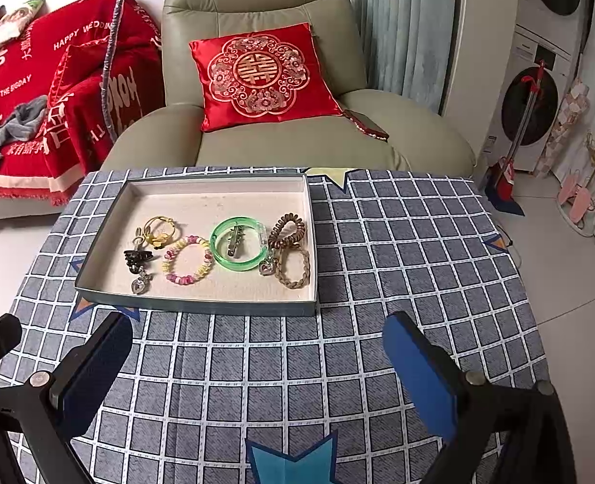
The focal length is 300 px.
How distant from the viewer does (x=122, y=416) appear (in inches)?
8.99

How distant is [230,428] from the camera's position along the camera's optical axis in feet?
0.783

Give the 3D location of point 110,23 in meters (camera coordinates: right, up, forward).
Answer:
(-0.839, 1.034, 0.905)

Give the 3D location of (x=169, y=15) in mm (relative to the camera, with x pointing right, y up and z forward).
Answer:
(-442, 838, 788)

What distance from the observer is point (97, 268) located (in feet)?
1.086

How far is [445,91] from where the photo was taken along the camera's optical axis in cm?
86.2

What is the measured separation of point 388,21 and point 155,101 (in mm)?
1055

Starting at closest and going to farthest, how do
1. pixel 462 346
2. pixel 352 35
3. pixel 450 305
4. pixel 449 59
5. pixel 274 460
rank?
pixel 274 460 < pixel 462 346 < pixel 450 305 < pixel 449 59 < pixel 352 35

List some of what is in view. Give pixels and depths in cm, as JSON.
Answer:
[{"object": "tray", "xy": [104, 248], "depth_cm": 35.2}]

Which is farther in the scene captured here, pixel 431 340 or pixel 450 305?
pixel 450 305

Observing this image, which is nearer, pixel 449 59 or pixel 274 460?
pixel 274 460

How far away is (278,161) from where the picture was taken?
65.9 centimetres

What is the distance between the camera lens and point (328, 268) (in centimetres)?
36.7

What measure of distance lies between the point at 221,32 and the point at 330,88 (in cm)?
44.5

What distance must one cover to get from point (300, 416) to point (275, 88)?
812mm

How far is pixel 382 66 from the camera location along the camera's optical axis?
1.025 metres

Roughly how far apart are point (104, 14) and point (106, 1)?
7.4cm

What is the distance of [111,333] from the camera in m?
0.081
